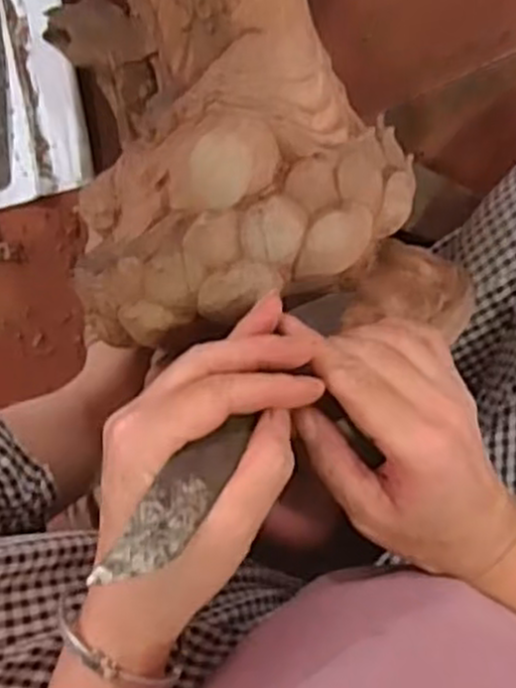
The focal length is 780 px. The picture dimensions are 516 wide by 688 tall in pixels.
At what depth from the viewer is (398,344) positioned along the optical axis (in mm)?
373

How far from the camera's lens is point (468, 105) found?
586mm

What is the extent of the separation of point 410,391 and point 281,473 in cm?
7.7

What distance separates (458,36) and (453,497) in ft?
1.23

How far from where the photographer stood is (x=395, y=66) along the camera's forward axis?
580 millimetres

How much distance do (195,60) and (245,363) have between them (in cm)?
20.1

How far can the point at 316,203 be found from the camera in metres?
0.39

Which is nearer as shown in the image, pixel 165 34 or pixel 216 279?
pixel 216 279

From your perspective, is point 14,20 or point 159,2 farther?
point 14,20

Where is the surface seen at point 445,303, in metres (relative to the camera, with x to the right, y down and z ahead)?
(0.101, -0.023, 0.426)

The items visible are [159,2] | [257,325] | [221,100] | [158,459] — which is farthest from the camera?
[159,2]

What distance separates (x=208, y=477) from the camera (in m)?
0.32

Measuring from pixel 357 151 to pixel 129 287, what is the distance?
0.14 meters

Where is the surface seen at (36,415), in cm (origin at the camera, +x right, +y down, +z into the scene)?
(-14.5, 4.6, 51.1)

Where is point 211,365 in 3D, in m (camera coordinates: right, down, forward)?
(-0.020, 0.009, 0.334)

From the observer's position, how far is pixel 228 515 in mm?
314

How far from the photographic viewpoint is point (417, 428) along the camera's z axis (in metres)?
0.34

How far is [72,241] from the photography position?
0.61 m

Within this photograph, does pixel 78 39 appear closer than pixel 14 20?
Yes

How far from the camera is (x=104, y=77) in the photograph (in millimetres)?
480

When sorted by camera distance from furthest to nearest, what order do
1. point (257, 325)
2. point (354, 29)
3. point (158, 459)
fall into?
point (354, 29), point (257, 325), point (158, 459)

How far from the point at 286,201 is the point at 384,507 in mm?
151

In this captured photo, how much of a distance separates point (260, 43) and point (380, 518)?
24.6 cm
